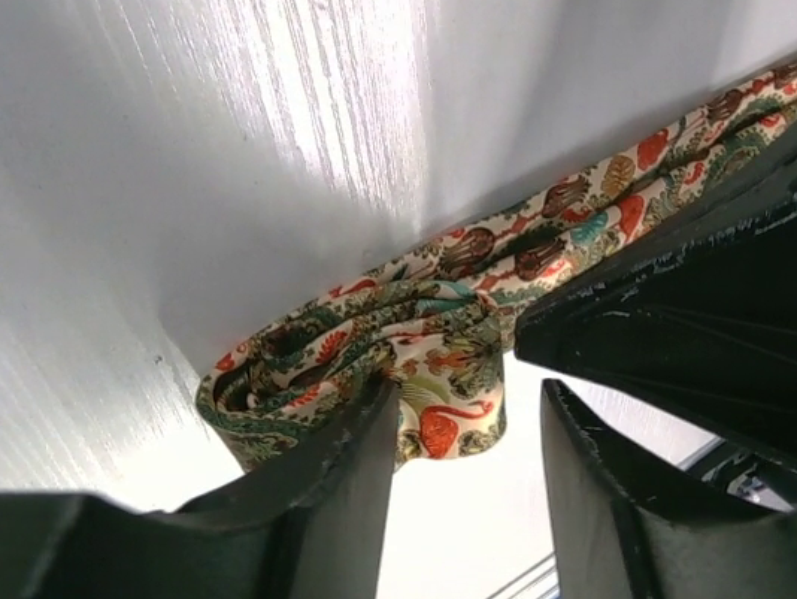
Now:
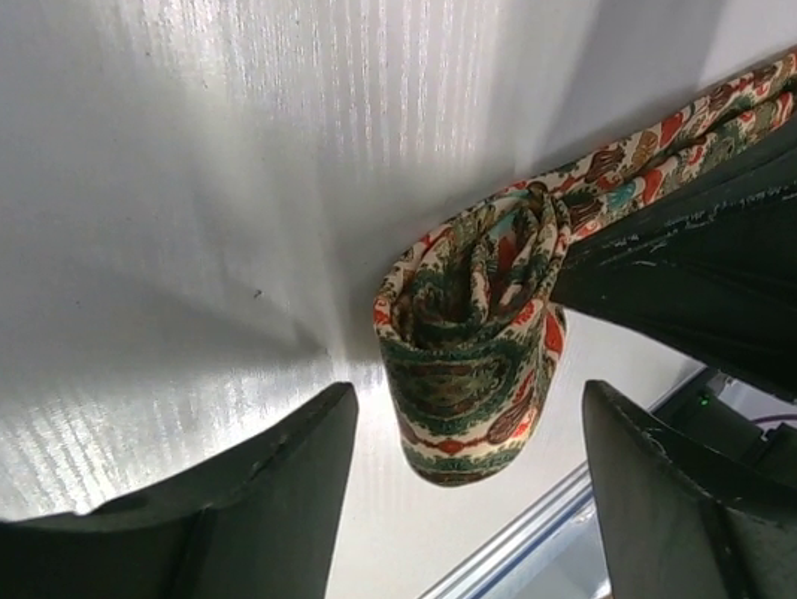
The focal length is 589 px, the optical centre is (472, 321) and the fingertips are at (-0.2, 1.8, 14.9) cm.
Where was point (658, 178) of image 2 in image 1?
[640, 205]
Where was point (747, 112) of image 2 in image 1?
[771, 116]
